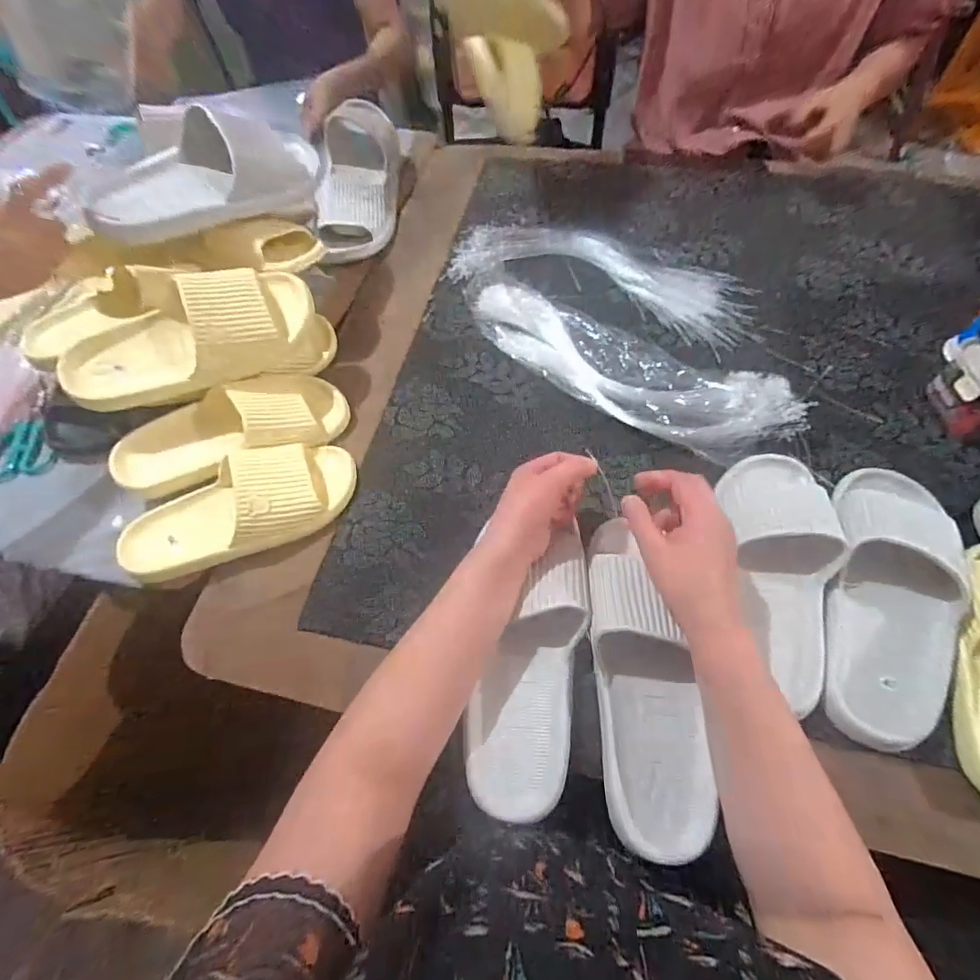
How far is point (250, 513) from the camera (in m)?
0.492
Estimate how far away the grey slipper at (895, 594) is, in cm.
44.4
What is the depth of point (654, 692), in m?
0.395
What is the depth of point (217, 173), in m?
0.516
